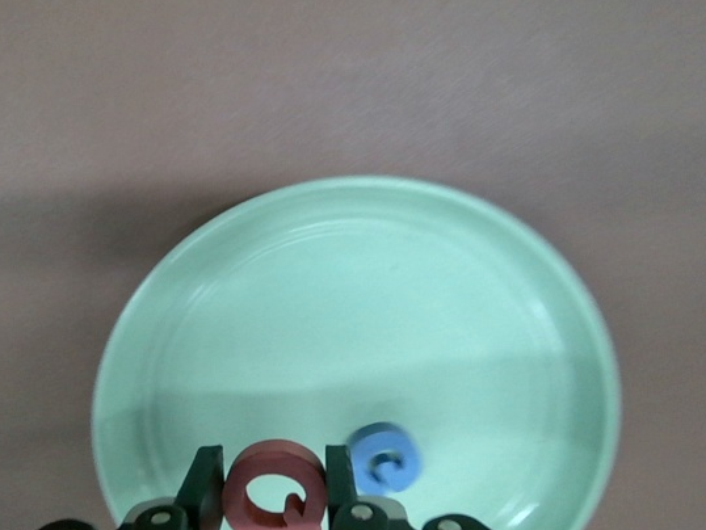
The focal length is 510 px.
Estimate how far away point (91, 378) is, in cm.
21.3
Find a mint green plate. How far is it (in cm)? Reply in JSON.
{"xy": [333, 306], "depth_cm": 20.2}
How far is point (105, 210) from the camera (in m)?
0.197
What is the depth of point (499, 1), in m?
0.181
